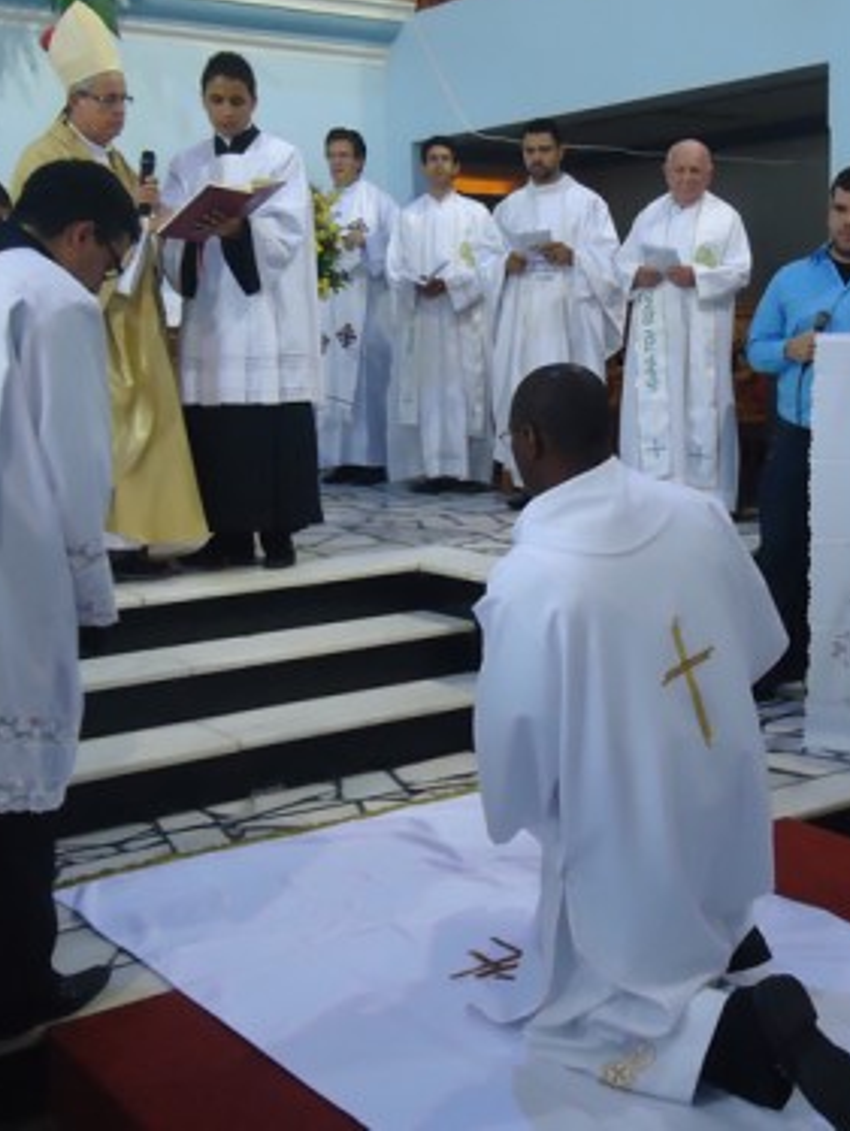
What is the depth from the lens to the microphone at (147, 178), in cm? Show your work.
Edges: (146, 149), (148, 214)
Physical span across the line of sight ~ 22.6 cm
Apparent span = sqrt((148 - 146)**2 + (214 - 149)**2) = 65 px
Focal length ~ 1520 px
Depth = focal length * physical span / apparent span = 1520 * 22.6 / 65 = 528.5 cm
